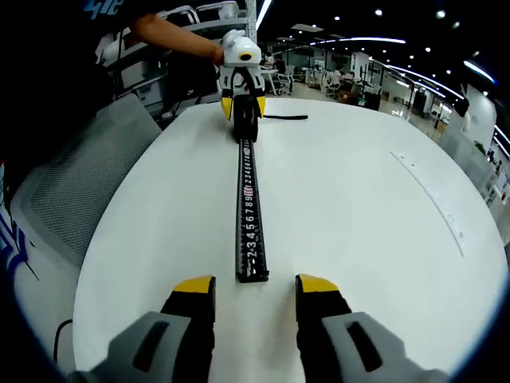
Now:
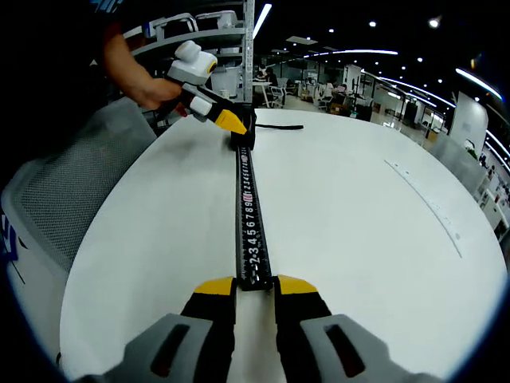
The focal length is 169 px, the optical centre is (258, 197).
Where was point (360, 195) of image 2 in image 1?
[364, 189]
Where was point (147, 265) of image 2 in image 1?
[154, 259]
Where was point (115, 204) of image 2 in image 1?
[123, 200]
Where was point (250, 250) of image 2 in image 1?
[248, 245]
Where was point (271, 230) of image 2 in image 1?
[272, 224]
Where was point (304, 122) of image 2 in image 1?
[309, 112]
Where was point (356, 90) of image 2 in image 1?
[364, 78]
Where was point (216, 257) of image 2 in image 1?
[219, 251]
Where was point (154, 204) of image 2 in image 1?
[161, 199]
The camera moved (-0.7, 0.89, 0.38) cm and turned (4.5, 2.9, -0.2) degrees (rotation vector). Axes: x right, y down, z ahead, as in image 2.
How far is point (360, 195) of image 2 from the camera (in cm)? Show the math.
Same point in image 1: (364, 189)
Lens distortion: too large to triangulate
Depth ≈ 22.0 cm
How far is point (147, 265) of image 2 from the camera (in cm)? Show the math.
Same point in image 1: (154, 259)
Lens distortion: too large to triangulate
Depth ≈ 13.1 cm
